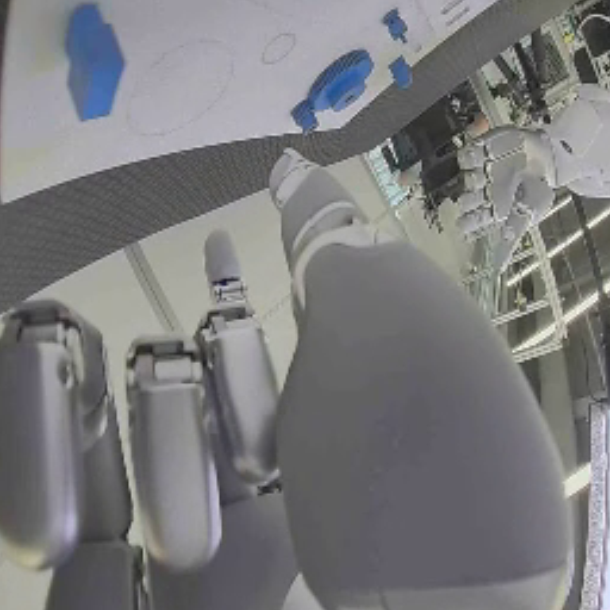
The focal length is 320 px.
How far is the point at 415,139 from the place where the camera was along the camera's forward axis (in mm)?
1914

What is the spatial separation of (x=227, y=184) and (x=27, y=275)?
229mm

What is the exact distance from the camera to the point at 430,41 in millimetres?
289

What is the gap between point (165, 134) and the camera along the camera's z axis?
7.14 inches

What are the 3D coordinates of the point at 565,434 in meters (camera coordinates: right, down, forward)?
(2.211, 0.894, 2.135)

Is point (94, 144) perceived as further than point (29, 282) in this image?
No

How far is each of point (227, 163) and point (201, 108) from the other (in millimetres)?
136

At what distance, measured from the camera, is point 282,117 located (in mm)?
275

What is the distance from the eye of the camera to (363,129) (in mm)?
532

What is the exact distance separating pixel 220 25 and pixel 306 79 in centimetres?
12.0

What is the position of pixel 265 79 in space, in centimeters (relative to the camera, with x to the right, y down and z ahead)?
(-2.7, -12.1, 19.6)

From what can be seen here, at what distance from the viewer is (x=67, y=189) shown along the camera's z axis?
0.165 metres

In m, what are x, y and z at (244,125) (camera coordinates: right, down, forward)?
(-0.049, -0.116, 0.243)

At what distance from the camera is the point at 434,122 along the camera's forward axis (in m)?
1.850

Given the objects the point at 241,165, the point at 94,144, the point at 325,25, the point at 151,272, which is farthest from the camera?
the point at 151,272

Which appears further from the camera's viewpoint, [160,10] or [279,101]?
[279,101]

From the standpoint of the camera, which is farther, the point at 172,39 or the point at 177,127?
the point at 177,127

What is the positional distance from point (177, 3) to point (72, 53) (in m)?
0.043

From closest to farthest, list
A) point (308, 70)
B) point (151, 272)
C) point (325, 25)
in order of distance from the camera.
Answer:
point (325, 25) < point (308, 70) < point (151, 272)

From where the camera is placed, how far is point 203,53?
0.137 metres

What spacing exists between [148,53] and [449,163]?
223.5cm

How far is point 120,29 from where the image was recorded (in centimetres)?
9.2

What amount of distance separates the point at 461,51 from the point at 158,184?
448 mm
